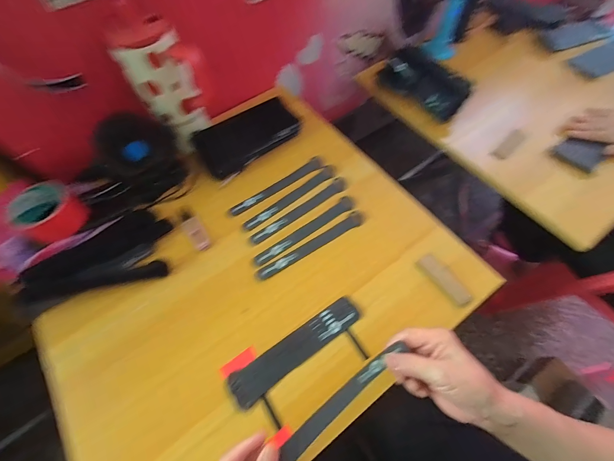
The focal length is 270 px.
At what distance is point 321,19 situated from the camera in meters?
0.595

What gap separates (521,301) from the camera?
2.865 ft

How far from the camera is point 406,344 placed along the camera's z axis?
1.006 ft

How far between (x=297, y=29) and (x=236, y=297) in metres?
0.592

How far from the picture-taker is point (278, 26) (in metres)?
0.596

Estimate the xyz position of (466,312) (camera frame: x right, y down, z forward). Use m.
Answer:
(0.226, 0.116, 0.384)

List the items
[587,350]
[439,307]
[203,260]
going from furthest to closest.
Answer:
1. [587,350]
2. [203,260]
3. [439,307]

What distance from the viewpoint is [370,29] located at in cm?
65.9

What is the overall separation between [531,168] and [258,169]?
22.40 inches

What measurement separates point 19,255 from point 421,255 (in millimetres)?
656

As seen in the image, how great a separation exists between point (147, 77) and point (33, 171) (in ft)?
0.995

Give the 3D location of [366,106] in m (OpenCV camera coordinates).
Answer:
(0.199, -0.413, 0.906)

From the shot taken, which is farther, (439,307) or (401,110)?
(401,110)

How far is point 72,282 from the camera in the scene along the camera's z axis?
0.418 metres

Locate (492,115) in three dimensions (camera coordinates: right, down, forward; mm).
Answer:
(429, -265, 628)

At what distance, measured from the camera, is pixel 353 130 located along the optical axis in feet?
3.256

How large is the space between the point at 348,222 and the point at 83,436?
0.457 m

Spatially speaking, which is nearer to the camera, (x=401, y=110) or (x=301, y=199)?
(x=301, y=199)

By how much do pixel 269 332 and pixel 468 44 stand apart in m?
0.900

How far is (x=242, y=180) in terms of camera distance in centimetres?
52.4

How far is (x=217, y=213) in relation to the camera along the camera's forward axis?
1.600ft

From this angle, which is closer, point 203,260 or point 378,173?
point 203,260

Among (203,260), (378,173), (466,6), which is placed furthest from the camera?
(466,6)
